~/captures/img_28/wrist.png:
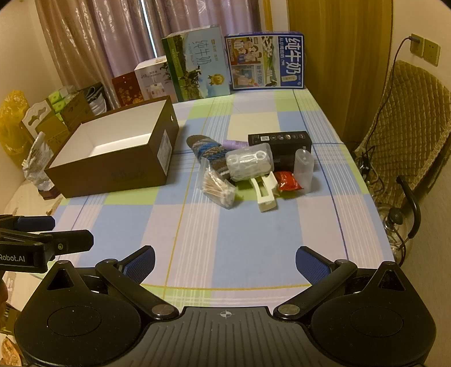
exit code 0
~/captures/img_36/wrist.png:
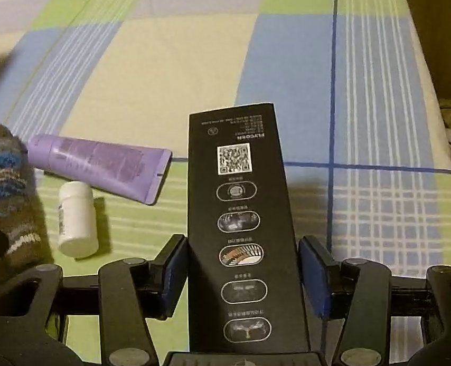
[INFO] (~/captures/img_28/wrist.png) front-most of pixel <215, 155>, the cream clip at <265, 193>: The cream clip at <265, 193>.
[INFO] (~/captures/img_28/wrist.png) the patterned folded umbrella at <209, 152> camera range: 468 mm.
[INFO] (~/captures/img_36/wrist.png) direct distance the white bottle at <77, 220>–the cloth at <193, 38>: 208 mm.
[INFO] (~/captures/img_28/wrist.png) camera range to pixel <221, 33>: 592 mm.
